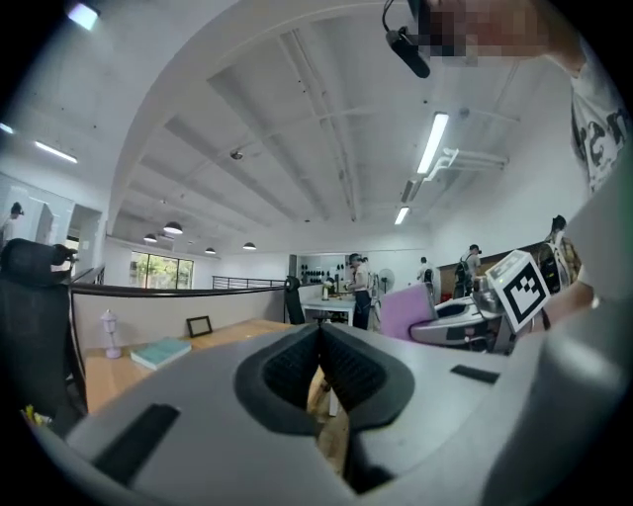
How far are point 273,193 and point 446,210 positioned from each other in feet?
18.146

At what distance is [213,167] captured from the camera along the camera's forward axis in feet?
9.499

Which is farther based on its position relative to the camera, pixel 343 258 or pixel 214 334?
pixel 343 258

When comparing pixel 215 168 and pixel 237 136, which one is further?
pixel 215 168

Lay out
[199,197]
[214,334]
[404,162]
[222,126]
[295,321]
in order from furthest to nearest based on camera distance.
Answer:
[199,197] > [404,162] > [222,126] > [295,321] > [214,334]

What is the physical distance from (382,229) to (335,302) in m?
4.215

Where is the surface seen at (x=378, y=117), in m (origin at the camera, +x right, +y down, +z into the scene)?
(0.952, -2.083, 1.756)

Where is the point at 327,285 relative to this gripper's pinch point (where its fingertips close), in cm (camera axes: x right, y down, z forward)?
(19.7, 61.8, 269.4)

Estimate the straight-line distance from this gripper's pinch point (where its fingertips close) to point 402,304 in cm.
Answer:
16.6

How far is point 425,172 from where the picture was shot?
2.052 meters

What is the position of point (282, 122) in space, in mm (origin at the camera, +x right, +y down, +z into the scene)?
(-595, -2200, 2041)

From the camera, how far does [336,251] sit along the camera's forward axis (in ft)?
19.142

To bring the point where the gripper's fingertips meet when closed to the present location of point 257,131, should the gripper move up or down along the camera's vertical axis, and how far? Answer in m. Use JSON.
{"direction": "up", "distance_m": 2.143}

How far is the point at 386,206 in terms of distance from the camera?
4506 millimetres

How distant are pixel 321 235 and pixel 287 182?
278.4 cm

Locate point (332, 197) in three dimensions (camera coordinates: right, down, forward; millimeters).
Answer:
(483, -1651, 4441)

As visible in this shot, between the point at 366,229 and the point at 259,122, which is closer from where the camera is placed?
the point at 259,122

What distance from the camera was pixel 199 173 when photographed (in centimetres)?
296.9

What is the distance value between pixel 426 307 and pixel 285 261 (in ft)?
20.092

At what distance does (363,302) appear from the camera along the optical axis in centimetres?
232.9

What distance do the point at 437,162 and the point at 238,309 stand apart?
3.199m

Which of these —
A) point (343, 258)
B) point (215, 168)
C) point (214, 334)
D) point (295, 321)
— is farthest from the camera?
point (343, 258)

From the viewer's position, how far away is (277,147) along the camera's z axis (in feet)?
8.627

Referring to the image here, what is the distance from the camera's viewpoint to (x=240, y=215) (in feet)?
17.207

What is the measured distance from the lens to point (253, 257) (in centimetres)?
624.3

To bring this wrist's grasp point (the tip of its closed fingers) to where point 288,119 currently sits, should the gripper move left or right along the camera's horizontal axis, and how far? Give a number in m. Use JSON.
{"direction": "left", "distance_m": 0.492}

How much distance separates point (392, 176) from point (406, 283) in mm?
3738
